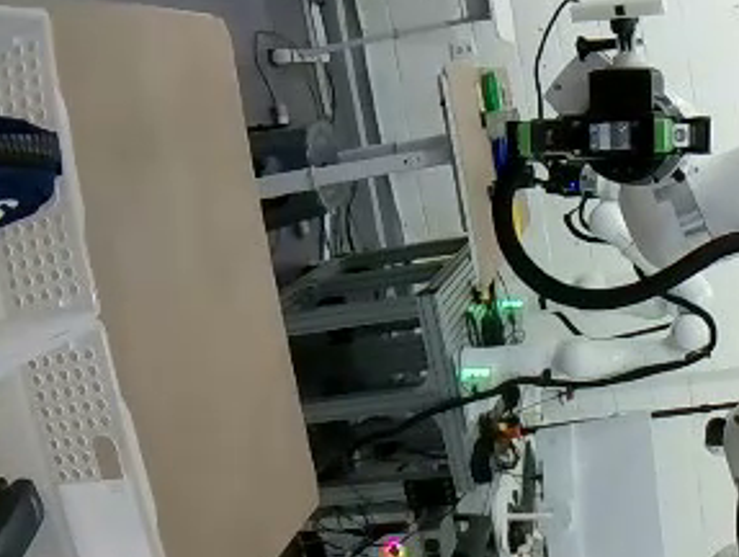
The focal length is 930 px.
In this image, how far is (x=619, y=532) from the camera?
2464mm

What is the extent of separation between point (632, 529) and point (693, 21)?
2584 millimetres

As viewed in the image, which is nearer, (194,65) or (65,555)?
(65,555)

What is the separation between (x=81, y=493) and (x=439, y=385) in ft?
6.91

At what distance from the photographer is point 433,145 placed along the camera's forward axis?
2.62 m

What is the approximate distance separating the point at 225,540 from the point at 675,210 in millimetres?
533

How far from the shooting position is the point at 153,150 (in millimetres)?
872

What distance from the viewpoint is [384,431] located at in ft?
9.73

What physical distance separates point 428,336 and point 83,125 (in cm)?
197.5

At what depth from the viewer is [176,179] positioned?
0.91 metres

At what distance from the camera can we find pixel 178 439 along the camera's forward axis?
845 millimetres

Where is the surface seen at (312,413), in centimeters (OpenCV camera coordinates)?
(-17.8, 41.1, 285.5)

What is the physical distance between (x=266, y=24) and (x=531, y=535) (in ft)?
7.24

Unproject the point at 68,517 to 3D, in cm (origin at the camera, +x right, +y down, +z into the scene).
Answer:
(-22.7, 16.9, 65.5)

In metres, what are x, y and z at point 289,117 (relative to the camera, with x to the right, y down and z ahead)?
(-0.327, -0.647, 3.720)

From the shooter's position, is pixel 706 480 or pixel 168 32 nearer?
pixel 168 32

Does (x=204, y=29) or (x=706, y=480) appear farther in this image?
(x=706, y=480)

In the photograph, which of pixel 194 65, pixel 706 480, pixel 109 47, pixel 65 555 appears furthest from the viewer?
pixel 706 480

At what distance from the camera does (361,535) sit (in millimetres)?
2864

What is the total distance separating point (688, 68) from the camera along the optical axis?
4101 millimetres

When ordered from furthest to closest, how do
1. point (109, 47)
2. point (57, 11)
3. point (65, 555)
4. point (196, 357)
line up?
1. point (196, 357)
2. point (109, 47)
3. point (57, 11)
4. point (65, 555)

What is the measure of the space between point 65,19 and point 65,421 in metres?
0.34

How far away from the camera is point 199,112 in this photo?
0.98 meters
